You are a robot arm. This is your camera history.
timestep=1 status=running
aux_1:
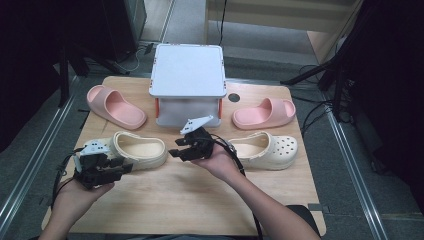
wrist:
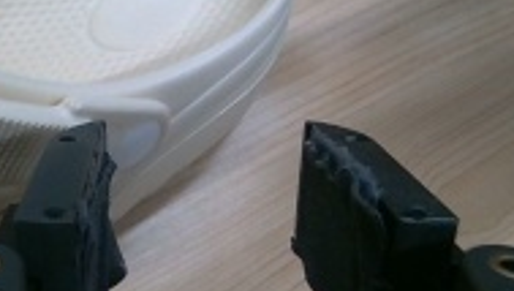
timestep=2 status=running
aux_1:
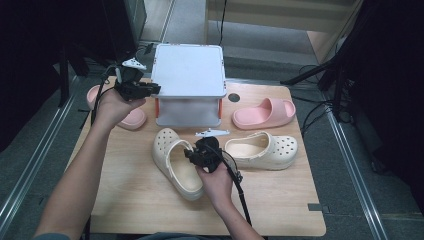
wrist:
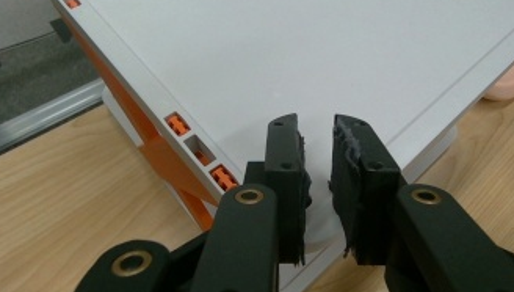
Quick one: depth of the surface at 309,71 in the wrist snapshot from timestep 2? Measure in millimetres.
Looks like 126 millimetres.
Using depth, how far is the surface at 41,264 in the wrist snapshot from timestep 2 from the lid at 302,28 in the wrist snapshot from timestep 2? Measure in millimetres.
About 255 millimetres apart.
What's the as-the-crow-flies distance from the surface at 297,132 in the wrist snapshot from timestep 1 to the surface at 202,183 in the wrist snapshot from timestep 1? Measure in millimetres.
It comes to 45 millimetres.
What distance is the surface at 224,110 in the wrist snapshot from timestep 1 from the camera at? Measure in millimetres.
I'd estimate 182 millimetres.
